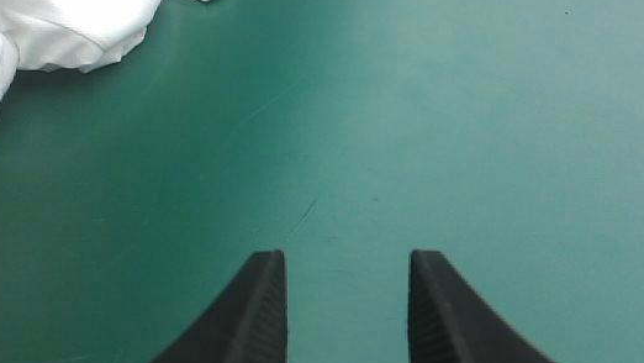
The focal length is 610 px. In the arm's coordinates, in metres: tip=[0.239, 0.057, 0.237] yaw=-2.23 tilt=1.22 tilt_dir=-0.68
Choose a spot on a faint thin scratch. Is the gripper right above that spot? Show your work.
Faint thin scratch: at (302, 219)
Where the gripper would land: below the picture
Offset right in the picture ≈ -0.010 m
Offset up in the picture ≈ 0.154 m
Picture right, in the arm's axes = (cos(yaw), sin(yaw)) = (cos(-2.23), sin(-2.23)) = (-0.612, -0.790)
Picture up, in the arm's axes = (-sin(yaw), cos(yaw)) = (0.790, -0.612)
Move = offset right * picture right + offset up * picture up = -0.010 * (-0.612, -0.790) + 0.154 * (0.790, -0.612) = (0.128, -0.086) m
Target = tip + move = (0.239, 0.057) + (0.128, -0.086) = (0.367, -0.029) m
Length of the move = sqrt(0.128^2 + (-0.086)^2) = 0.154 m
Lined up (within 0.02 m)? 0.154 >= 0.02, so no
